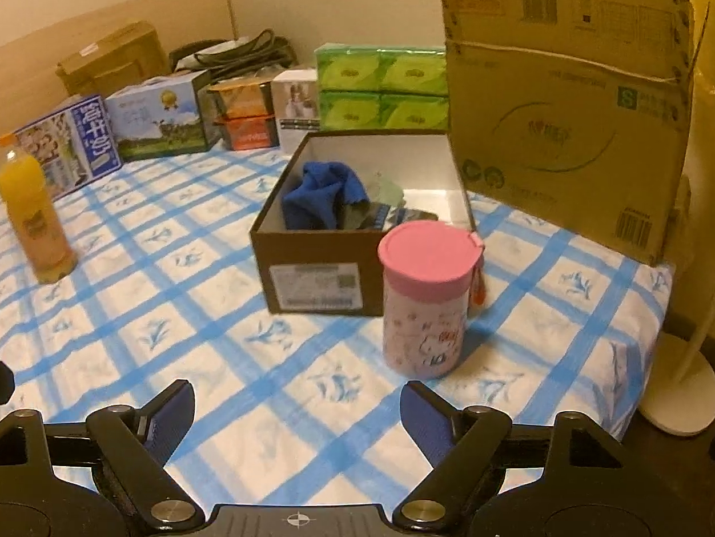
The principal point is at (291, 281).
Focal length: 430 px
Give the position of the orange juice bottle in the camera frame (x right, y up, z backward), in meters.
(-0.455, 0.178, -0.582)

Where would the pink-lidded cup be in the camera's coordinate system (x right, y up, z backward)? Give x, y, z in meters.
(0.116, 0.023, -0.360)

